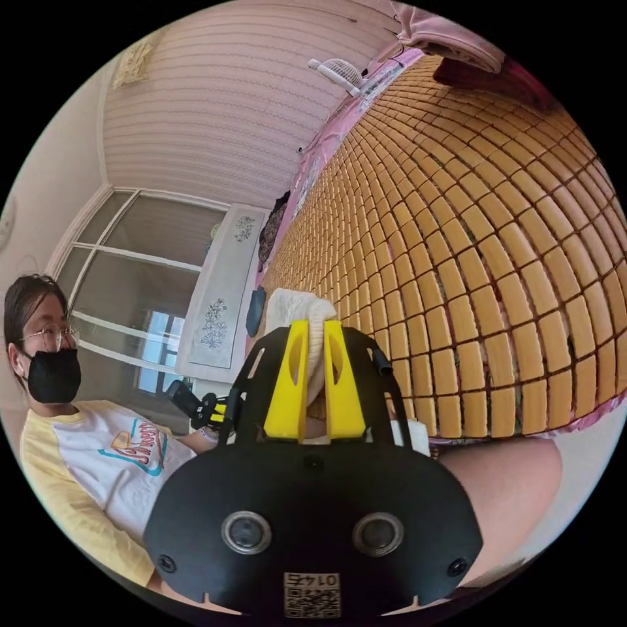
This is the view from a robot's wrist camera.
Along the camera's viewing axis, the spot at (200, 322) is 1219 mm out.
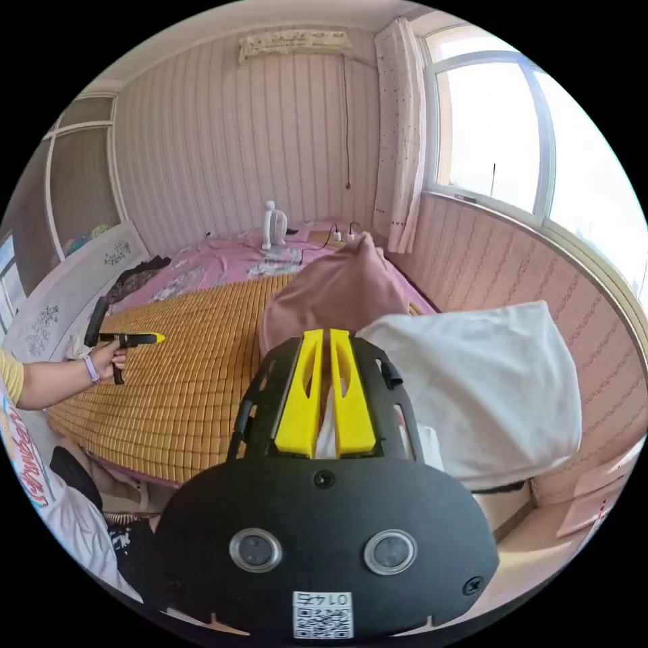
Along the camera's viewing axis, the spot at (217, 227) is 1437 mm out.
